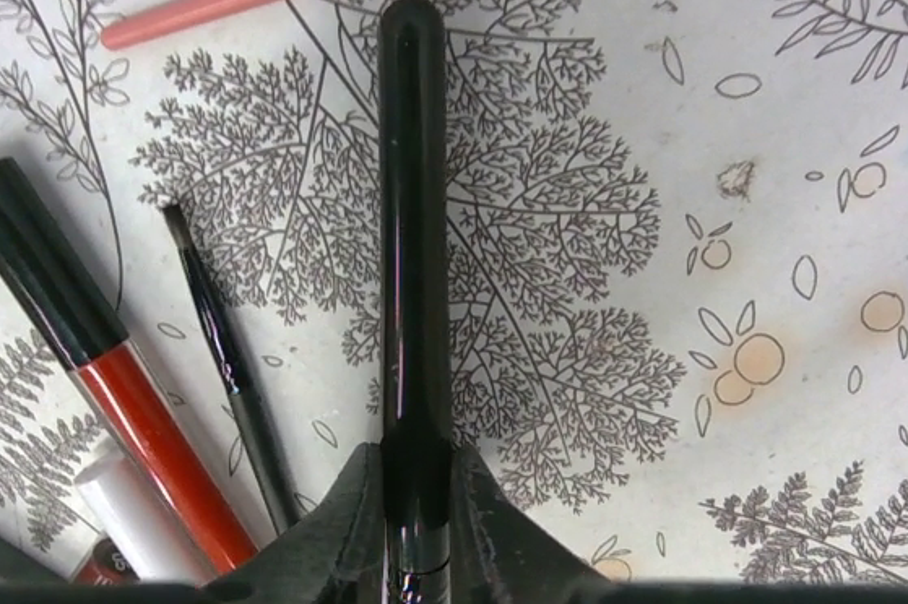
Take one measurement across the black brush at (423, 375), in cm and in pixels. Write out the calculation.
True size ≈ 1.3 cm
Edges: (381, 375), (449, 375)
Apparent size = 449 − 381 = 68 px
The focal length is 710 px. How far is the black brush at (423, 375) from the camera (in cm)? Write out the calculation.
Depth = focal length × true size / apparent size = 710 × 1.3 / 68 = 13.6 cm
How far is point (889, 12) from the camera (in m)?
0.114
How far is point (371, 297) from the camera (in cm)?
13.8
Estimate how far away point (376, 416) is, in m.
0.149
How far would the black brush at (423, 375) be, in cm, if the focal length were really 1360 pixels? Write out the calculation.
Depth = focal length × true size / apparent size = 1360 × 1.3 / 68 = 26.0 cm
